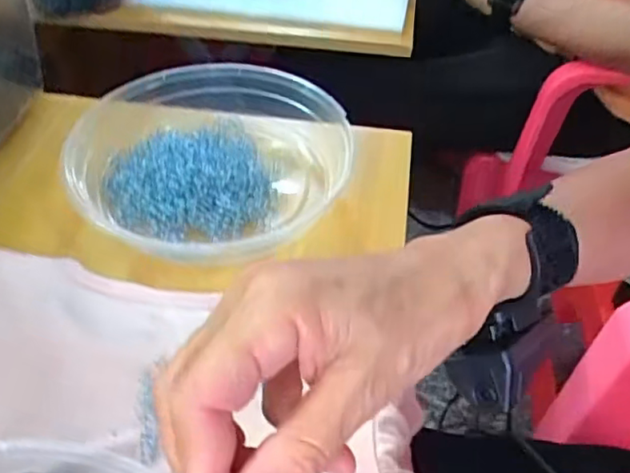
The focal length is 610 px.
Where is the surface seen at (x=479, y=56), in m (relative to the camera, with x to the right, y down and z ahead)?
(0.214, -0.233, 0.785)

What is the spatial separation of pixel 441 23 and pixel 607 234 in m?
0.502

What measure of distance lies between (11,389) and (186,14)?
53.4 cm

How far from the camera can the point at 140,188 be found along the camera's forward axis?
0.434 m

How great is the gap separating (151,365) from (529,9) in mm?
561

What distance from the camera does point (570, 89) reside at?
0.673 metres

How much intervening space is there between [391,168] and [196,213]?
203mm

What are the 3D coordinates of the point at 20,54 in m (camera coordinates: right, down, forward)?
(-0.233, -0.144, 0.483)

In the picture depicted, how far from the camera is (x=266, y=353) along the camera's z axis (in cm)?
19.4

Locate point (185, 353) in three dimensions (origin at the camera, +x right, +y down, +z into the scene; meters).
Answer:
(-0.044, 0.040, 0.208)

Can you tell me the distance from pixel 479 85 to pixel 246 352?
71.8cm

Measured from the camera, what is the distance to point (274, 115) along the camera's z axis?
0.513 m

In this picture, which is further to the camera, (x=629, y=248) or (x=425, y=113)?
(x=425, y=113)

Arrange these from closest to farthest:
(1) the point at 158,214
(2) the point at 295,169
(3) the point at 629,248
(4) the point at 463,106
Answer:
(3) the point at 629,248 < (1) the point at 158,214 < (2) the point at 295,169 < (4) the point at 463,106

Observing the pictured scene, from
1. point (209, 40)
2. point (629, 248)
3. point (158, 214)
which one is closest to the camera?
point (629, 248)

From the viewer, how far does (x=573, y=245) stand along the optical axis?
10.59 inches

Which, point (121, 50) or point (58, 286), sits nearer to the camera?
point (58, 286)

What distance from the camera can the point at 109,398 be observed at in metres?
0.339

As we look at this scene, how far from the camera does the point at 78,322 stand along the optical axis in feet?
1.219

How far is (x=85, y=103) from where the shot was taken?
0.532 meters

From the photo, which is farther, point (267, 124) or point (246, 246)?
point (267, 124)

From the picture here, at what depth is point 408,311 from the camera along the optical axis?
20.7 centimetres

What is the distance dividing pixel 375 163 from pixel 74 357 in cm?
30.3
